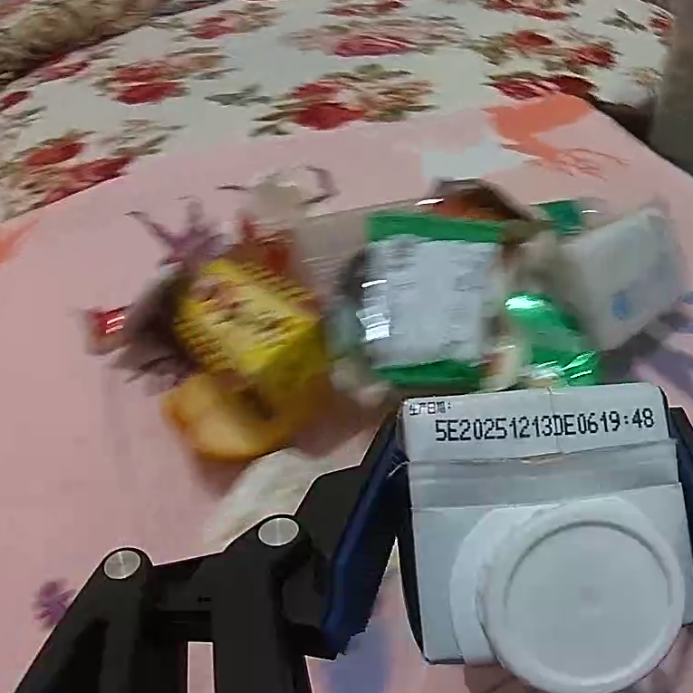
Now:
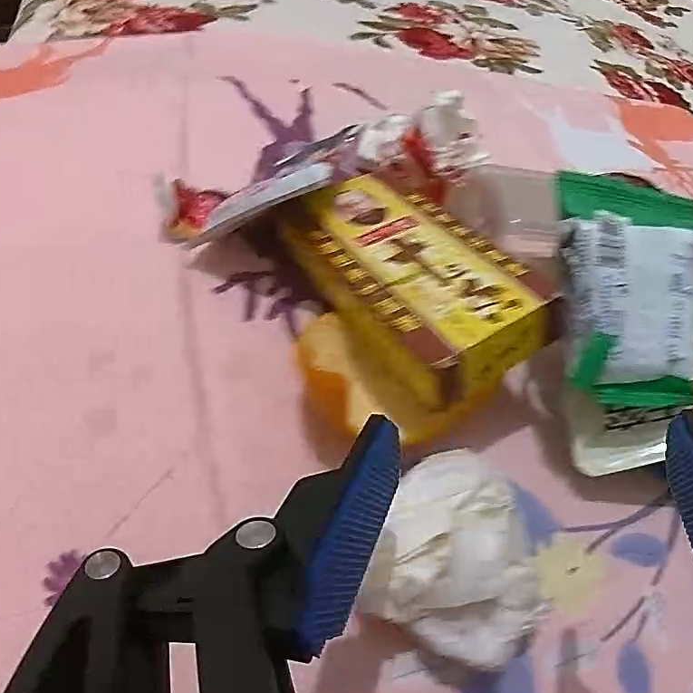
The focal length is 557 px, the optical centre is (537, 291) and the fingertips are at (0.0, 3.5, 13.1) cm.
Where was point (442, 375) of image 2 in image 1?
[248, 396]
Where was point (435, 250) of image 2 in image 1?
[256, 302]
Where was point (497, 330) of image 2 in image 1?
[279, 351]
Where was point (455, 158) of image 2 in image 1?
[279, 224]
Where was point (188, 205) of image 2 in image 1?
[103, 323]
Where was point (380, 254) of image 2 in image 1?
[218, 317]
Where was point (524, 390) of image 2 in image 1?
[366, 396]
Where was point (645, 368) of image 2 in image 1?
[421, 354]
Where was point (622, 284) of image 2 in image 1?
[408, 293]
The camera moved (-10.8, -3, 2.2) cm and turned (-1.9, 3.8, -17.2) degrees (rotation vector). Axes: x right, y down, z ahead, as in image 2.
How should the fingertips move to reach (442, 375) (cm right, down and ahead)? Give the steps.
Match in image 1: (248, 396)
Lens distortion: too large to triangulate
Depth ≈ 17.1 cm
Right of the camera = (x - centre x) · depth / focal length = (442 - 537) · 17.1 / 557 = -2.9 cm
Down from the camera = (y - centre y) · depth / focal length = (375 - 291) · 17.1 / 557 = 2.6 cm
Offset = (right, down, depth) - fingertips = (-2.9, 2.6, 17.1) - (0.0, 3.5, 13.1) = (-2.9, -0.9, 4.0) cm
If I closed now, would that point be between the fingertips? no
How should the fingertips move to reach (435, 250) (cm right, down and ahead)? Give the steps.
Match in image 1: (256, 302)
Lens distortion: too large to triangulate
Depth ≈ 20.9 cm
Right of the camera = (x - centre x) · depth / focal length = (435 - 537) · 20.9 / 557 = -3.8 cm
Down from the camera = (y - centre y) · depth / focal length = (250 - 291) · 20.9 / 557 = -1.5 cm
Offset = (right, down, depth) - fingertips = (-3.8, -1.5, 20.9) - (0.0, 3.5, 13.1) = (-3.8, -5.0, 7.8) cm
If I closed now, would that point be between the fingertips? no
